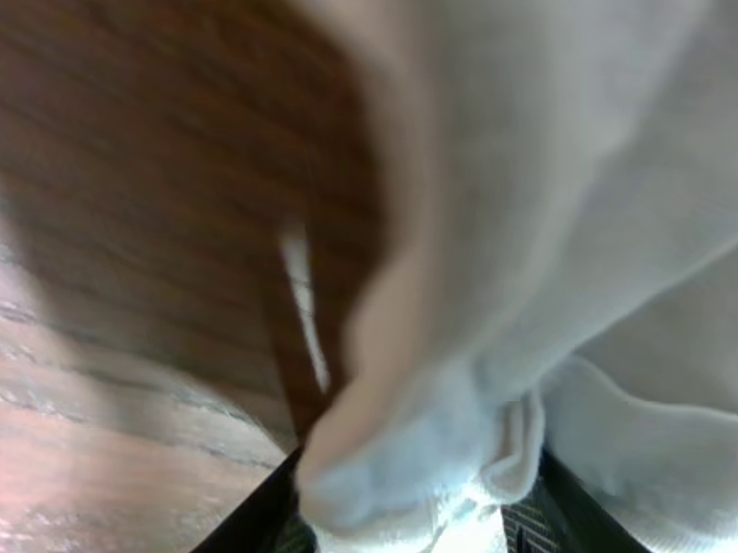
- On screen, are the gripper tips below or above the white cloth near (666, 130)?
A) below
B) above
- A
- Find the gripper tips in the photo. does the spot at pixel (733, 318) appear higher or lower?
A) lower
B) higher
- B
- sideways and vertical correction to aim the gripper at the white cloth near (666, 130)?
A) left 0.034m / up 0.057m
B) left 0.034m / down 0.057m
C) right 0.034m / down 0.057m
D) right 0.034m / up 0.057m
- D
